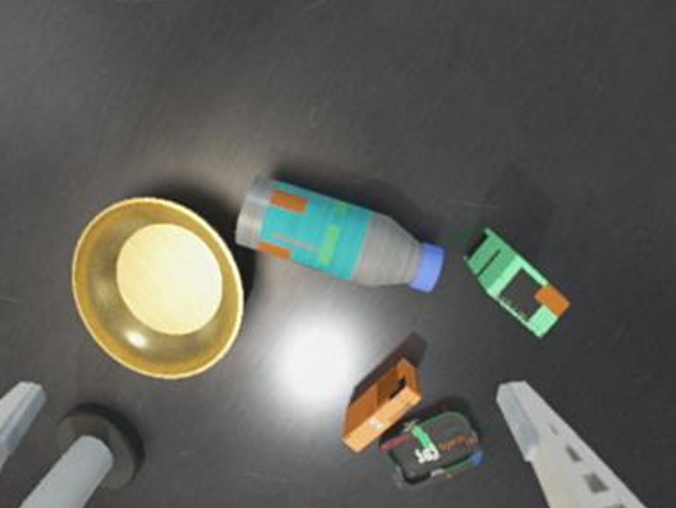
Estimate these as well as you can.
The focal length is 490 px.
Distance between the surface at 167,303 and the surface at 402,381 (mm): 186
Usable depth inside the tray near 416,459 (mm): 8
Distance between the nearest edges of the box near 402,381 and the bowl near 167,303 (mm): 105
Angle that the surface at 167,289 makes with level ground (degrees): 0
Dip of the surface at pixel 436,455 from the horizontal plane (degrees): 0
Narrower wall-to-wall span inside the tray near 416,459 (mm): 45
